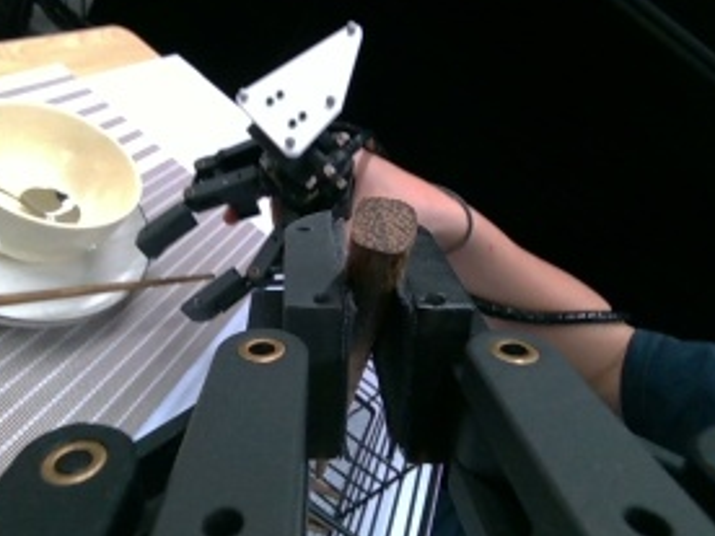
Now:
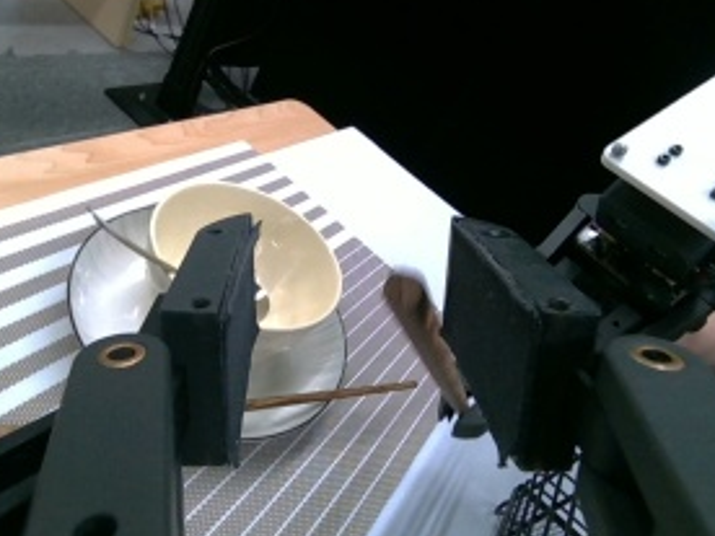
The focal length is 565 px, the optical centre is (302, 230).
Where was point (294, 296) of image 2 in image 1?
[102, 204]
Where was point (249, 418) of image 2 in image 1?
[60, 307]
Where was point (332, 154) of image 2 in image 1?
[152, 78]
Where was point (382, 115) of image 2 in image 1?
[224, 46]
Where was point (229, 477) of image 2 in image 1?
[44, 354]
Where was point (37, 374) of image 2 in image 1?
out of view
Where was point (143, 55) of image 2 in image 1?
out of view
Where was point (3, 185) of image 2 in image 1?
out of view
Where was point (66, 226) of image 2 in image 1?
out of view
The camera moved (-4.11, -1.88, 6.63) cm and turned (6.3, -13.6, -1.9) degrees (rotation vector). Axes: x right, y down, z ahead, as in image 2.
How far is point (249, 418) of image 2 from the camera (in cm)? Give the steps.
Match in image 1: (60, 307)
Lens distortion: small
With the camera's turn undone = (60, 307) rotated by (-6.3, 13.6, 1.9) degrees = (200, 359)
Parallax in y = 359 - 418 = -59 px
Pixels from centre = 359 - 230 = 129 px
Depth = (focal length · move down - pixels from centre · move ahead) / parallax = (565 · (-1.88) - 129 · 6.63) / (-59) = (-1062.2 - 855.27) / (-59) = -1917.47 / (-59) = 32.5 cm
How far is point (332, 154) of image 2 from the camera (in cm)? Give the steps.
Match in image 1: (152, 78)
Lens distortion: small
With the camera's turn undone = (152, 78) rotated by (-6.3, 13.6, 1.9) degrees = (295, 145)
Parallax in x = 295 - 332 = -37 px
Pixels from centre = 295 - 302 = -7 px
Depth = (focal length · move right - pixels from centre · move ahead) / parallax = (565 · (-4.11) - (-7) · 6.63) / (-37) = (-2322.15 - (-46.41)) / (-37) = -2275.74 / (-37) = 61.5 cm
